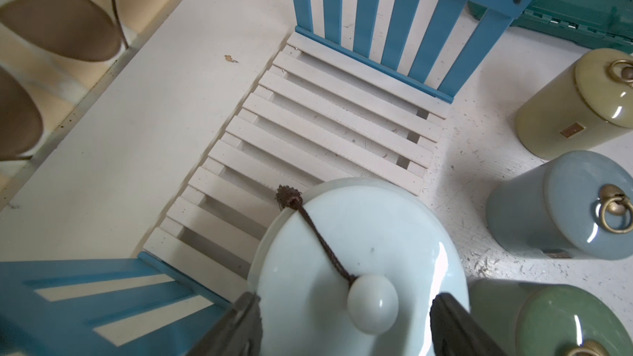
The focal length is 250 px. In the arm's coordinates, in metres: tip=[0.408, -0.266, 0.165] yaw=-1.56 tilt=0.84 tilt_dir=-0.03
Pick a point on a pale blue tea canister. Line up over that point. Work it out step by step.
Pale blue tea canister: at (358, 245)
Spot straight below the gripper: (348, 304)
Error right in the picture ≈ 0.005 m
Error up in the picture ≈ 0.022 m
Picture right, in the arm's axes = (cos(yaw), sin(yaw)) = (cos(-1.56), sin(-1.56)) = (0.011, -1.000)
Picture up, in the arm's axes = (-sin(yaw), cos(yaw)) = (1.000, 0.011)
Move = error right × picture right + error up × picture up = 0.005 × (0.011, -1.000) + 0.022 × (1.000, 0.011) = (0.022, -0.005) m
Goal = tip + move = (0.408, -0.266) + (0.022, -0.005) = (0.430, -0.271) m
Length of the move = √(0.022² + (-0.005)²) = 0.023 m
Lined up already (within 0.02 m)? 0.023 ≥ 0.02, so no
